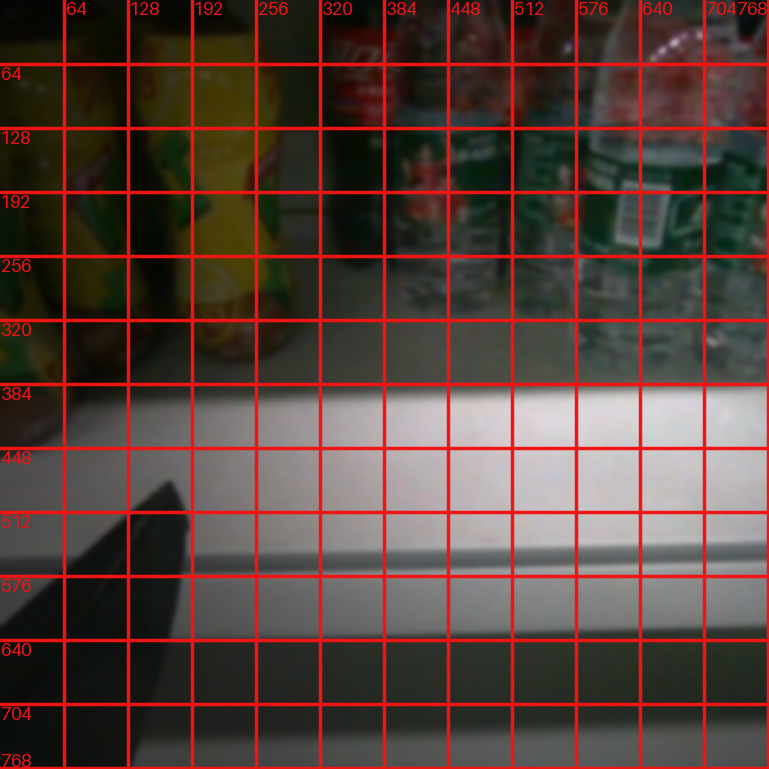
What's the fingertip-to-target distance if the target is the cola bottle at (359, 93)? ~15.4 inches
